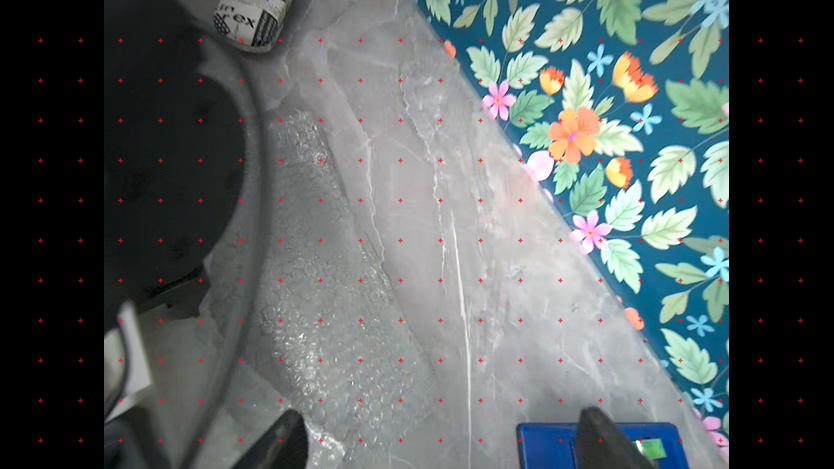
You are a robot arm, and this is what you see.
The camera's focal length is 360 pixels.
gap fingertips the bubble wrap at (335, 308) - 25.4 cm
